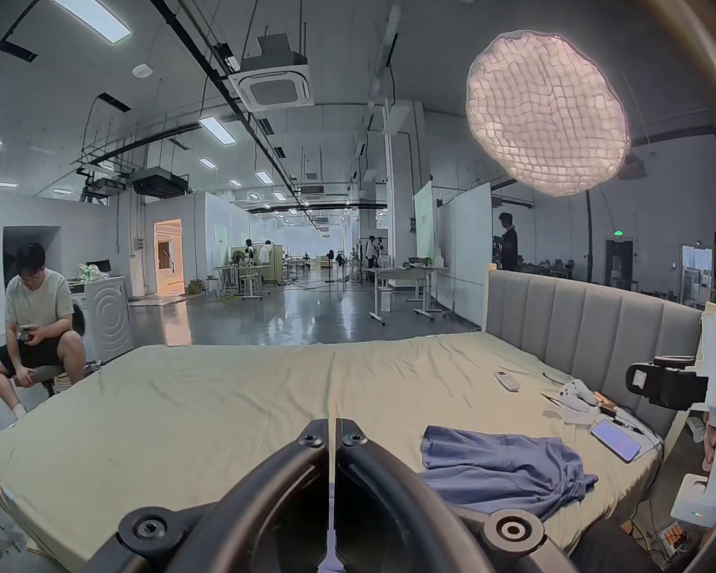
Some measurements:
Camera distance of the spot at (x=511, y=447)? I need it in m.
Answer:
around 0.46 m
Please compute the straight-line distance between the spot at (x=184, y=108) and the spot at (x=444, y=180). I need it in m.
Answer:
around 7.49 m
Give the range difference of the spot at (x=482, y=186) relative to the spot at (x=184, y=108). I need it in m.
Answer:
around -1.65 m
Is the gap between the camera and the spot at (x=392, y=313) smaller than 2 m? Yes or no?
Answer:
no
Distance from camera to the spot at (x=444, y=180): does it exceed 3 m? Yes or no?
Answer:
yes
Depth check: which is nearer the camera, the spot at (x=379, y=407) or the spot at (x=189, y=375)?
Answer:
the spot at (x=379, y=407)
